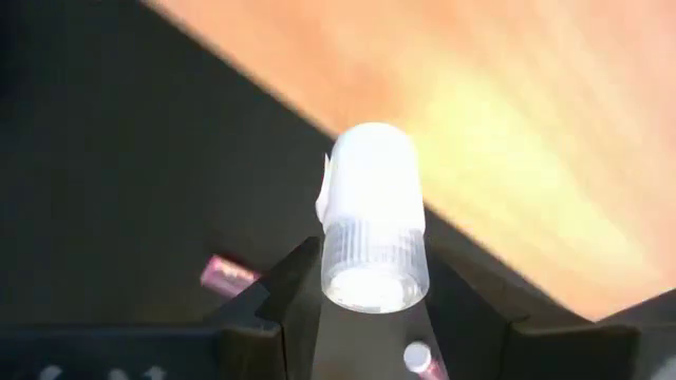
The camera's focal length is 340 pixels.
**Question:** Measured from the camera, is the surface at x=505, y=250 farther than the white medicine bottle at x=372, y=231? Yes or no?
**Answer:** yes

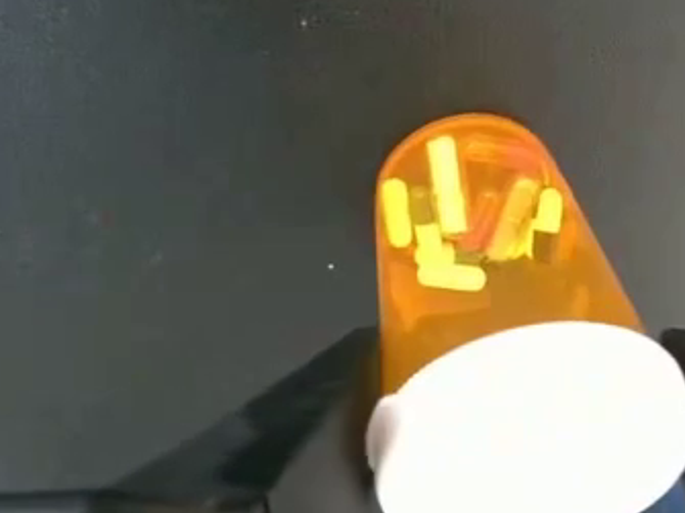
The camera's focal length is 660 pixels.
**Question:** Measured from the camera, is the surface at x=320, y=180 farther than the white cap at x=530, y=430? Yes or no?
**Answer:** yes

